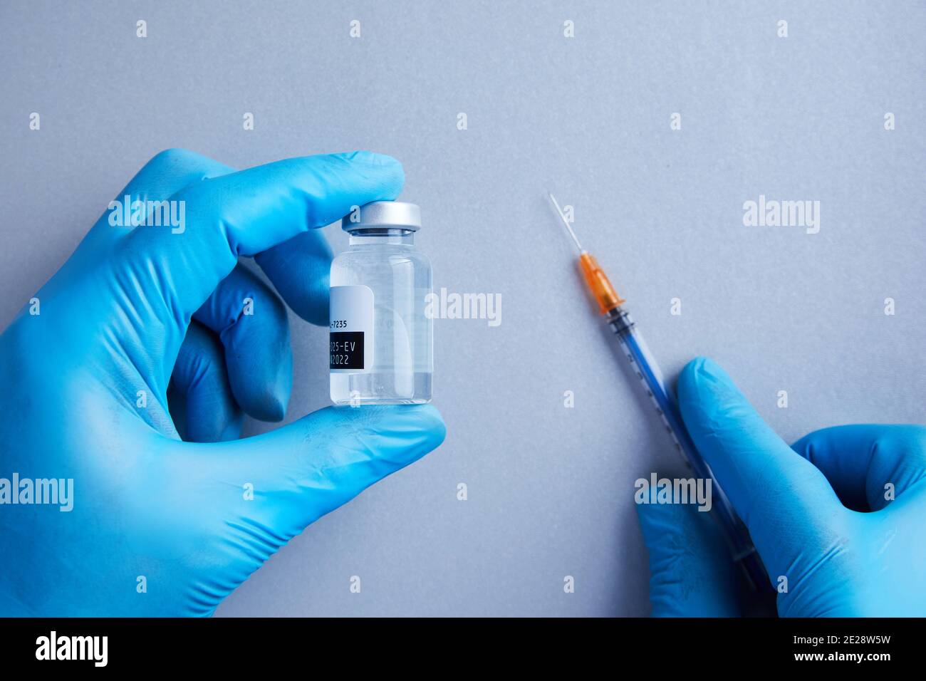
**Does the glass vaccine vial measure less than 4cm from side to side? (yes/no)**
yes

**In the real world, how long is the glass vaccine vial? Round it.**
approximately 5cm

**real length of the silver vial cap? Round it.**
approximately 2cm

